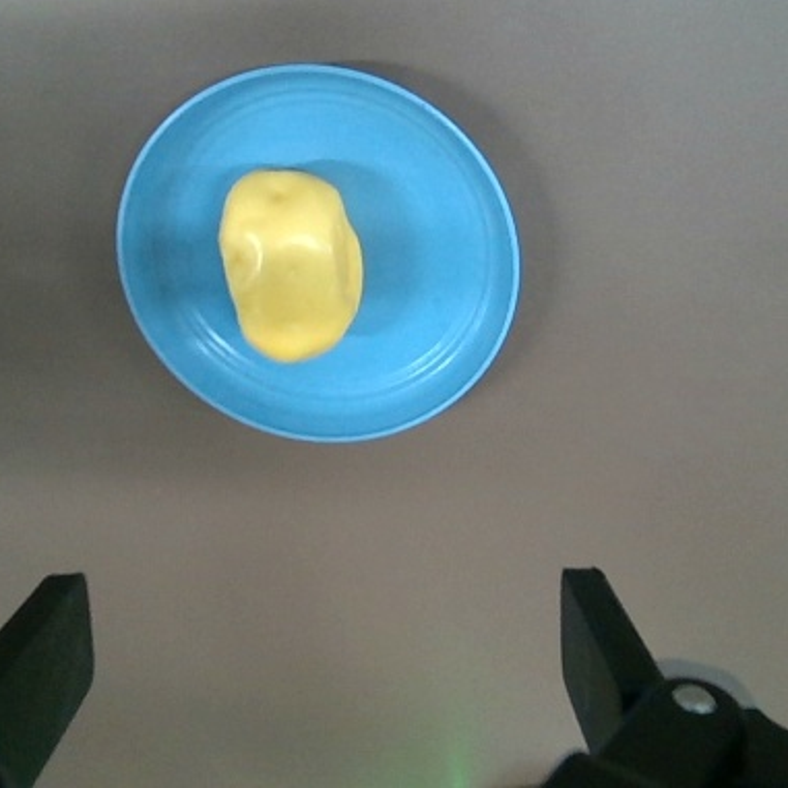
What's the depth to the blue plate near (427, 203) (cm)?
Around 39.0 centimetres.
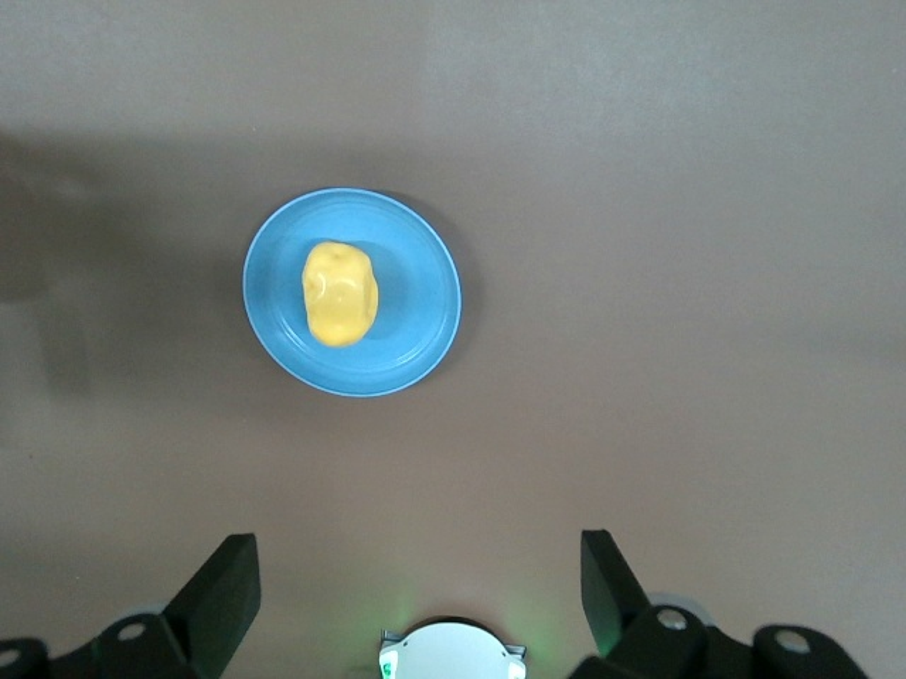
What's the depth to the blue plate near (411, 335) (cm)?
Around 52.7 centimetres.
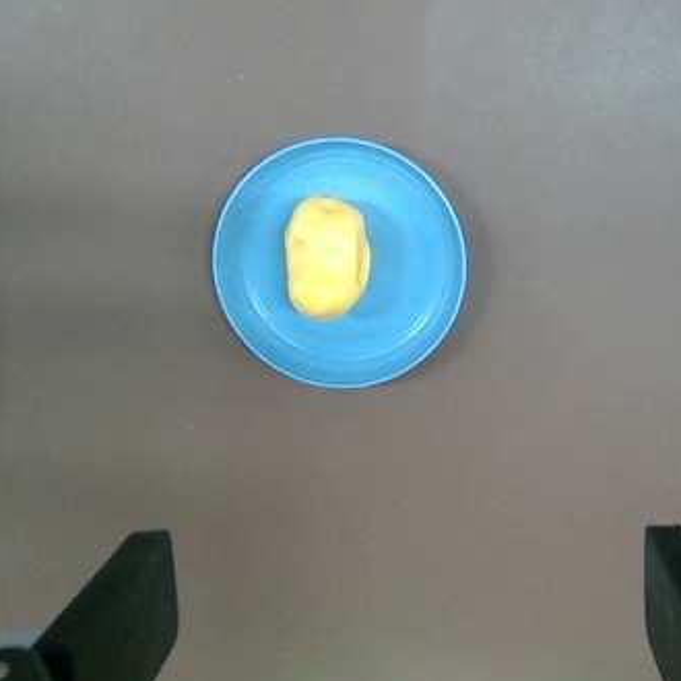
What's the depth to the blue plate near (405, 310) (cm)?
Around 64.7 centimetres.
